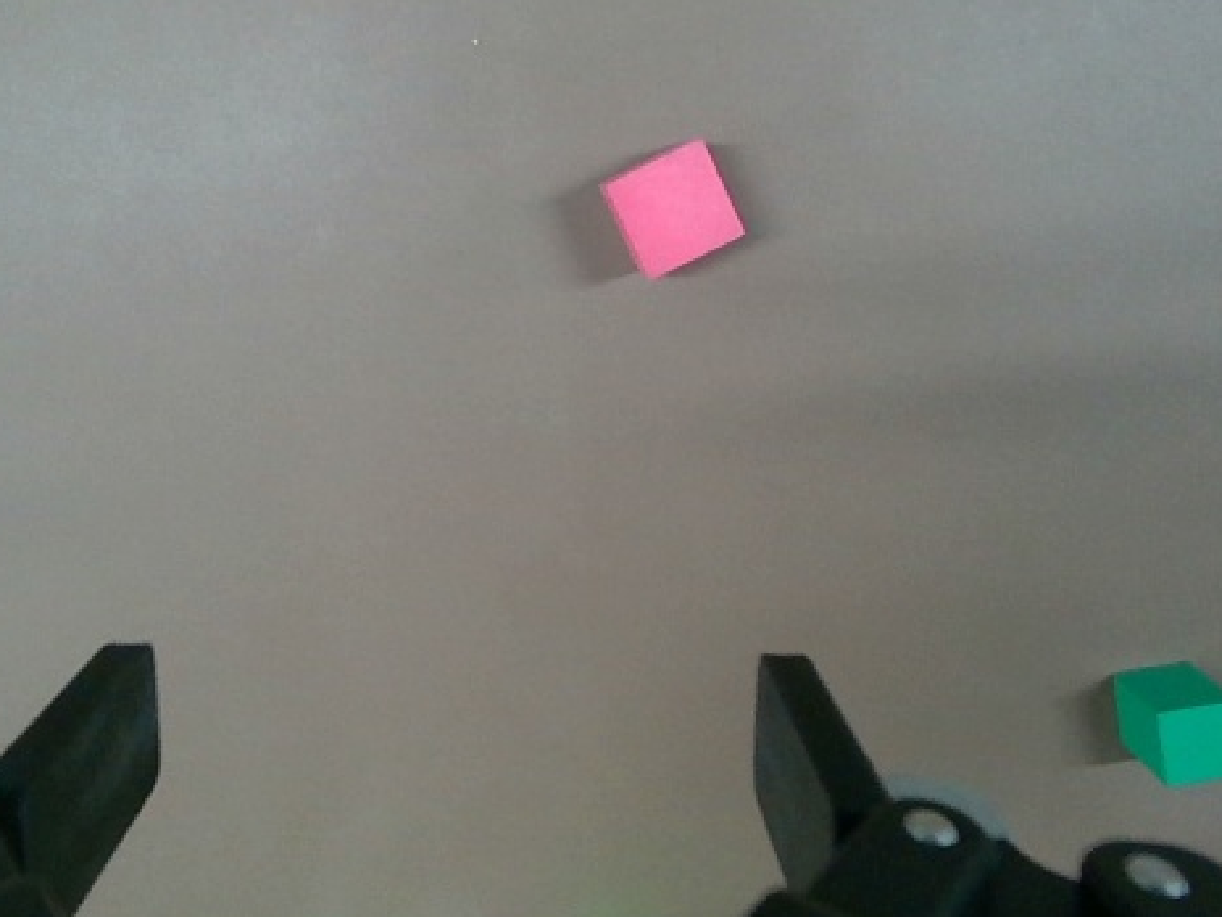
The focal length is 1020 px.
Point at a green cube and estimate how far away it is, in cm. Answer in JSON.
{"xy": [1181, 720], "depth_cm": 61.1}
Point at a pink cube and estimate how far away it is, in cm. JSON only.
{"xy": [672, 206], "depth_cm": 56.6}
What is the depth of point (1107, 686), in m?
0.66
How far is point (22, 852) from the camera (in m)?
0.12
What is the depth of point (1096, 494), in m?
0.64
